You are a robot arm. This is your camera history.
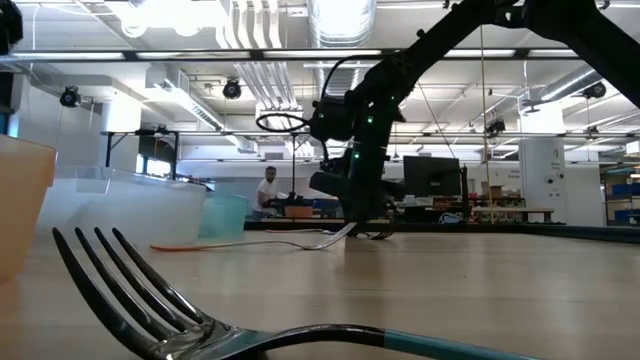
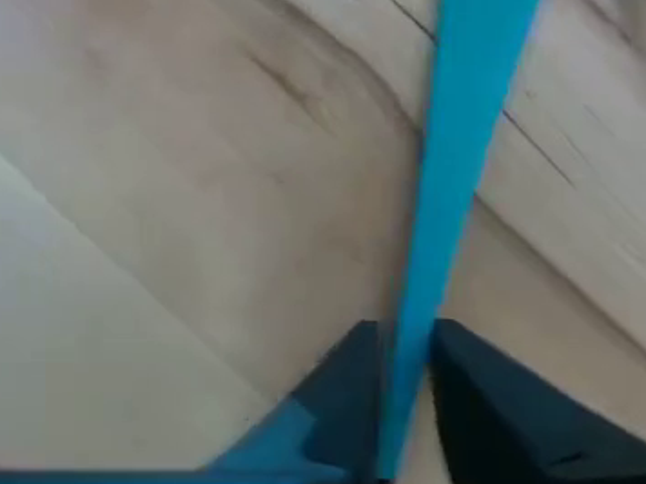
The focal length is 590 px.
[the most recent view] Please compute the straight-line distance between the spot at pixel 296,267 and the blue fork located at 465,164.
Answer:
0.035 m
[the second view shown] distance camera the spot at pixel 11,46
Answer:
0.107 m
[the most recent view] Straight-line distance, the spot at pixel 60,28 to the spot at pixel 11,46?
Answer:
0.009 m
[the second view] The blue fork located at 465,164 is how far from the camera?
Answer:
0.100 m
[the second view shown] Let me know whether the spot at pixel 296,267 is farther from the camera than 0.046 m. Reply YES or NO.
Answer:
YES
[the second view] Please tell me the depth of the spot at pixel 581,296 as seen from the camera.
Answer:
0.106 m
